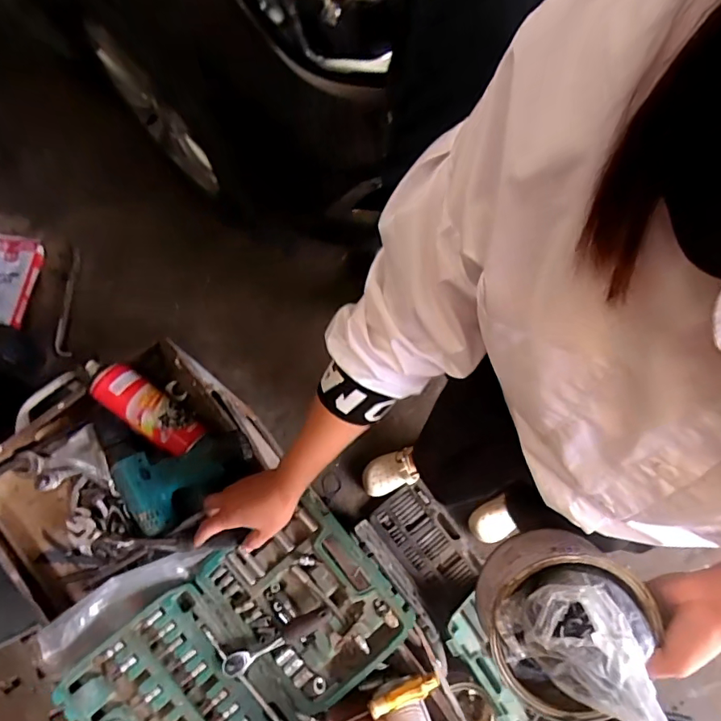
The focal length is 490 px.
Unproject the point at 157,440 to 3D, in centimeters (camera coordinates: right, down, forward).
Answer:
(-28.6, 12.0, 70.0)

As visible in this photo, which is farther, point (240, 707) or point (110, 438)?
point (110, 438)

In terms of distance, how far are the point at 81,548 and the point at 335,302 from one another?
3.590 ft

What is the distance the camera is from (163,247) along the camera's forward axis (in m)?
1.673

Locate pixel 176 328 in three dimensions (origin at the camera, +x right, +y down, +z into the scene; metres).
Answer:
(-0.555, -0.081, 1.536)

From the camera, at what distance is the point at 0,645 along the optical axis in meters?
0.820

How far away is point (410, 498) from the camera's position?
139.4 cm

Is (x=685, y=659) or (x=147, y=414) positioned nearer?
(x=685, y=659)

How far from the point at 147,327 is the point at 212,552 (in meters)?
1.060

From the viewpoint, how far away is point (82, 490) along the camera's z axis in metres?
0.743

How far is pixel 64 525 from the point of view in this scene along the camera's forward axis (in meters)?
0.730

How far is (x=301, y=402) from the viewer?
156.3 centimetres

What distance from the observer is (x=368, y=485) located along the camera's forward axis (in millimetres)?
1397

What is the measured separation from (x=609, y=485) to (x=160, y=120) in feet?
5.038

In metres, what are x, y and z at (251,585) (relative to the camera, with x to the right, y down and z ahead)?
(-0.145, 0.306, 0.630)

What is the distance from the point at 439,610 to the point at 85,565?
86.3 cm

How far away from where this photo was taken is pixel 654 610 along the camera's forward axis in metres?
0.408

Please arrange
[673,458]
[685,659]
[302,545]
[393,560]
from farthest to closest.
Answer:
[393,560] → [302,545] → [685,659] → [673,458]

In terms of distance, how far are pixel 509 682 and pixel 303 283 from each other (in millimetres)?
1437

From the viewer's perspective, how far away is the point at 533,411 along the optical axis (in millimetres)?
326

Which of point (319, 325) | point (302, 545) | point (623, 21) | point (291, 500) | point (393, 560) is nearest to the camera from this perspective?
point (623, 21)

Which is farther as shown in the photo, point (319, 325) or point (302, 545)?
point (319, 325)

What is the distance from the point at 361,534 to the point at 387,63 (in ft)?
3.370
